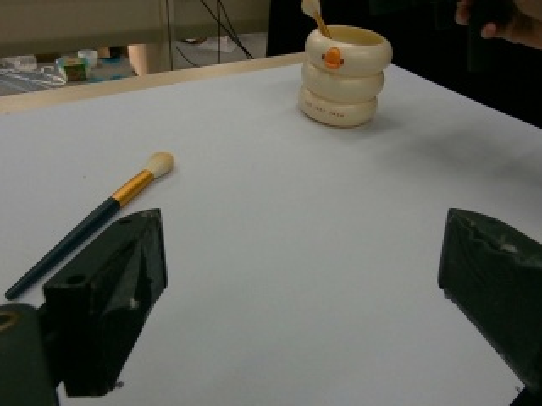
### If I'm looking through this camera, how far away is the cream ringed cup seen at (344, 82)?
About 42cm.

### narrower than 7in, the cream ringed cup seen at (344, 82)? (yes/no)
Yes.

